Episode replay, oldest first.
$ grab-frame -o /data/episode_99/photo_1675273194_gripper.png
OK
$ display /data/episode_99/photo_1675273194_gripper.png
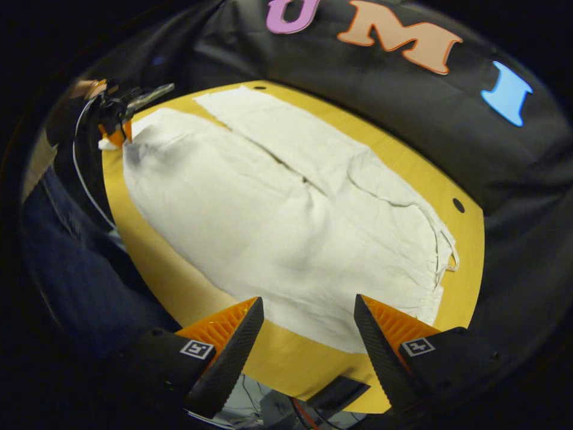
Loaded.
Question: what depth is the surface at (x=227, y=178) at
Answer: Roughly 10.8 inches.

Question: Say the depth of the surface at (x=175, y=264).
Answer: Roughly 7.8 inches.

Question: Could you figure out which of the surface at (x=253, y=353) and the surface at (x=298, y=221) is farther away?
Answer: The surface at (x=298, y=221).

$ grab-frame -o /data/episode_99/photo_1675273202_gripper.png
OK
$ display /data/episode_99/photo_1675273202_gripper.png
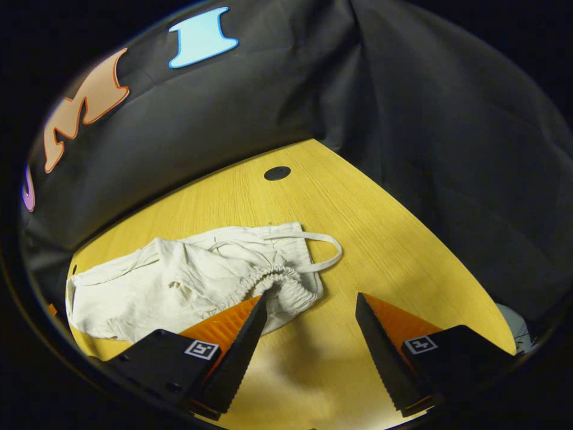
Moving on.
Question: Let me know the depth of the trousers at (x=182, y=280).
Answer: Roughly 7.5 inches.

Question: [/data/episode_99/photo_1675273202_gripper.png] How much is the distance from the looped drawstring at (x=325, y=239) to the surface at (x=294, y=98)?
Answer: Roughly 14.7 inches.

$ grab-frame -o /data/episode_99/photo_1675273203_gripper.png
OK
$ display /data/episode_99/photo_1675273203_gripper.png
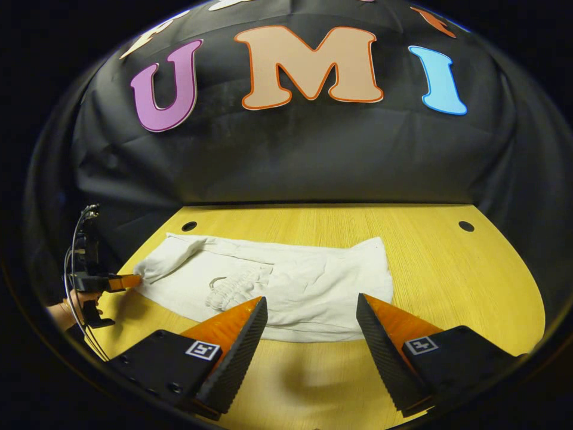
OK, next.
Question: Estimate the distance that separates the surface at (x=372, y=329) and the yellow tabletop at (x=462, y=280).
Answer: Roughly 13.9 inches.

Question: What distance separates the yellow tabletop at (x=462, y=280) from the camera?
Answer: Roughly 9.7 inches.

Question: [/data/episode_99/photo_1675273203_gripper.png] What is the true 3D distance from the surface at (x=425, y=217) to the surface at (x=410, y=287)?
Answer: Roughly 12.1 inches.

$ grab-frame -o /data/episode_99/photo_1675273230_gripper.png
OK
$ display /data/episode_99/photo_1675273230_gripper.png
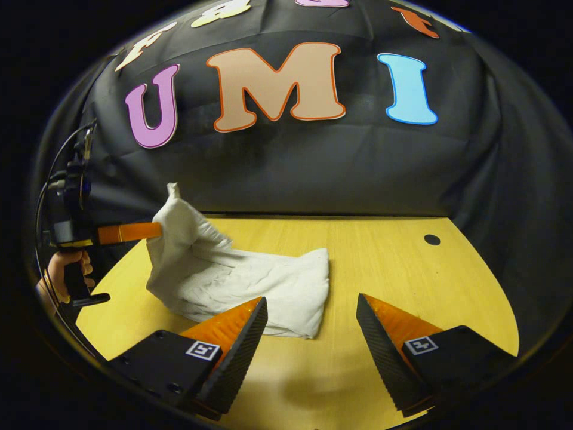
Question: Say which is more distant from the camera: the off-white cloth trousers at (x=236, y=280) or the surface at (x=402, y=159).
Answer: The surface at (x=402, y=159).

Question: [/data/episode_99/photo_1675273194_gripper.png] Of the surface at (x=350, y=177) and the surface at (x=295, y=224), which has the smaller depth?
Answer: The surface at (x=295, y=224).

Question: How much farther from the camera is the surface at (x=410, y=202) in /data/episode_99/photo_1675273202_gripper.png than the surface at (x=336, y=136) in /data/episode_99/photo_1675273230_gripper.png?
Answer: 2.9 inches.

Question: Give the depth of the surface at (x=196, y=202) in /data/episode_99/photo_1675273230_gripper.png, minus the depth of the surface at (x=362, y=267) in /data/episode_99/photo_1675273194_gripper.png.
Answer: 19.2 inches.

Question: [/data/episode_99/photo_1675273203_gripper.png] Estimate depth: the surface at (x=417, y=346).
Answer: Roughly 2.1 inches.

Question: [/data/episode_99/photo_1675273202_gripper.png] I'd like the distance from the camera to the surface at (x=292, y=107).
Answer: Roughly 15.0 inches.

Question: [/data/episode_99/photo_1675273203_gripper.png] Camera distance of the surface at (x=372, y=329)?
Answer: Roughly 3.8 inches.

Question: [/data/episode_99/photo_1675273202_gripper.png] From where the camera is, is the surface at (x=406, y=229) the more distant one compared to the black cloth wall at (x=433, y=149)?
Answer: Nope.

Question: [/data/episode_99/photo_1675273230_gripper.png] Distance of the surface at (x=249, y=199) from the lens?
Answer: Roughly 26.0 inches.

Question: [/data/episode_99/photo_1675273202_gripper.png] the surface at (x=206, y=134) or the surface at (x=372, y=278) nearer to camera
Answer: The surface at (x=372, y=278).

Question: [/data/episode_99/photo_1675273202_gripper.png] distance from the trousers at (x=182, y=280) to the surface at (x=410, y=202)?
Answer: Roughly 26.9 inches.

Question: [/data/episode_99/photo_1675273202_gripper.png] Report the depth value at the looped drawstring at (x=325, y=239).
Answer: Roughly 8.4 inches.

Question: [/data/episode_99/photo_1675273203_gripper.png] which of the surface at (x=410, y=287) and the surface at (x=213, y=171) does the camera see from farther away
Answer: The surface at (x=213, y=171).

